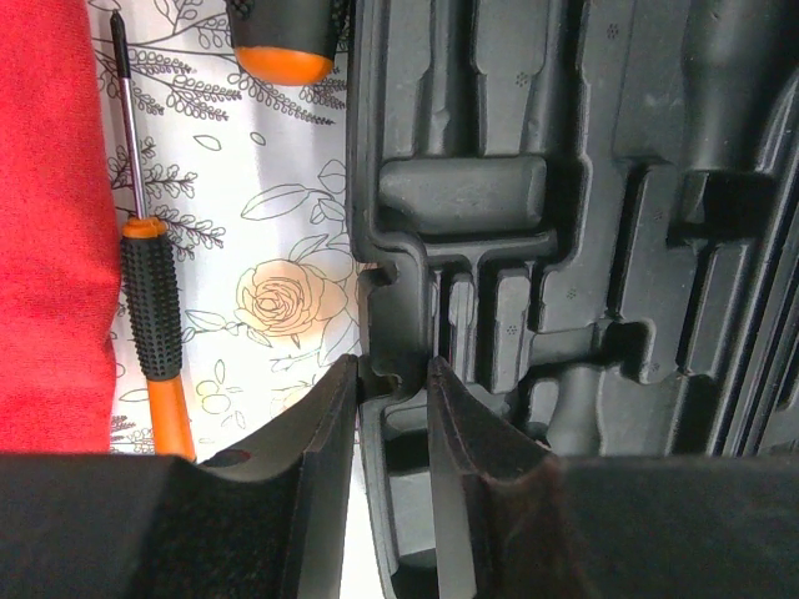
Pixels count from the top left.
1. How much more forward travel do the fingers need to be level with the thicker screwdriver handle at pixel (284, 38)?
The thicker screwdriver handle at pixel (284, 38) is 2.8 centimeters ahead.
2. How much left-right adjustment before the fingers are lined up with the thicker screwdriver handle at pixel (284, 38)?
Something like 2.1 centimeters left.
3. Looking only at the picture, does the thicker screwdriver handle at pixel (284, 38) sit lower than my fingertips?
No.
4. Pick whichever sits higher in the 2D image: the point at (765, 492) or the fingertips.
In the 2D image, the fingertips appear higher than the point at (765, 492).
